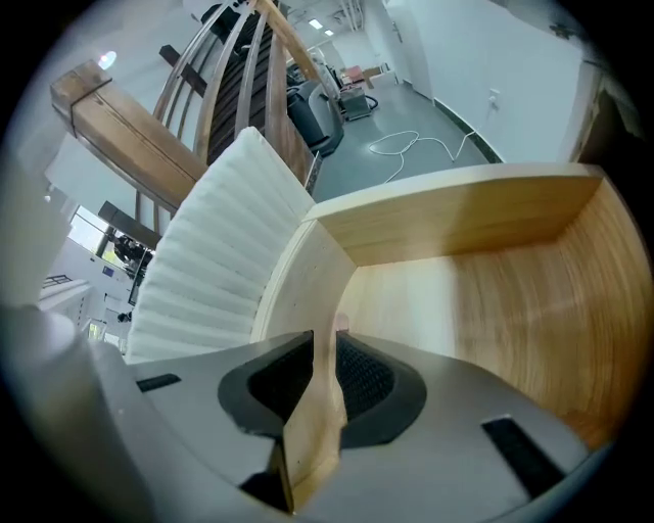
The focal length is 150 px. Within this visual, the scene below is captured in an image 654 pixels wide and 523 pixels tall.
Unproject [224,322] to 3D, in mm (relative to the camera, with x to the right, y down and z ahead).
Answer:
(-61, 39, 79)

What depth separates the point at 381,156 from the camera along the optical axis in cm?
106.5

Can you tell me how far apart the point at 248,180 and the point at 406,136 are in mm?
1586

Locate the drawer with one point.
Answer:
(480,305)

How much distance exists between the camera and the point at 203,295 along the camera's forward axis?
0.071 meters

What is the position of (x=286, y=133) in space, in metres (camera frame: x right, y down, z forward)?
(-0.294, -0.923, 0.948)

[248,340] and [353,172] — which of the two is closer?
[248,340]

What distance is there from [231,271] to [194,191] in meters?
0.060

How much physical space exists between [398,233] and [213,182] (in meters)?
0.144

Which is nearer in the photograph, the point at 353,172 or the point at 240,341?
the point at 240,341

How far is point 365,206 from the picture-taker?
10.3 centimetres

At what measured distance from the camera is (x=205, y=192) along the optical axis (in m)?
0.083

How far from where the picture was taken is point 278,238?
0.108m

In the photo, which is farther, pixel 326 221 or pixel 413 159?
pixel 413 159

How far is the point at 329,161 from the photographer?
136.0 cm

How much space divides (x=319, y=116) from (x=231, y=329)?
171.0 centimetres

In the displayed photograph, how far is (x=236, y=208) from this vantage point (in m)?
0.082

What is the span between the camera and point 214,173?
8.5cm
